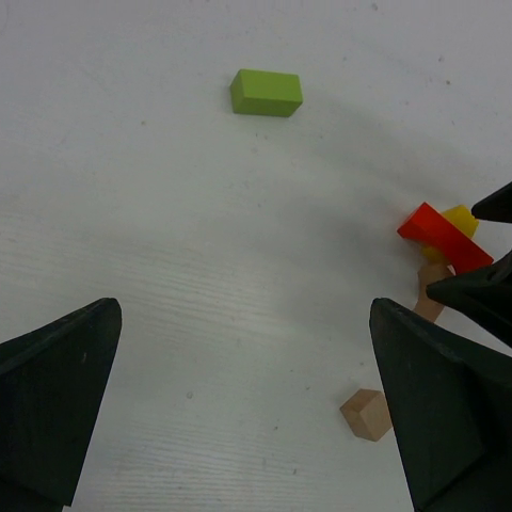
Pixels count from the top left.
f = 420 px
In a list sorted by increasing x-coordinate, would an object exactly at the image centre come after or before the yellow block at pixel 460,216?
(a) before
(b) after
(a)
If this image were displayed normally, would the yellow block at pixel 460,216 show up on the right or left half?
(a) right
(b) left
(a)
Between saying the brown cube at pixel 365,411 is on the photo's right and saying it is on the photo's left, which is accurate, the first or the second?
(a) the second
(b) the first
(b)
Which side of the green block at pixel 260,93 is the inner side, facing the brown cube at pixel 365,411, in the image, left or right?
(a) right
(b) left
(a)
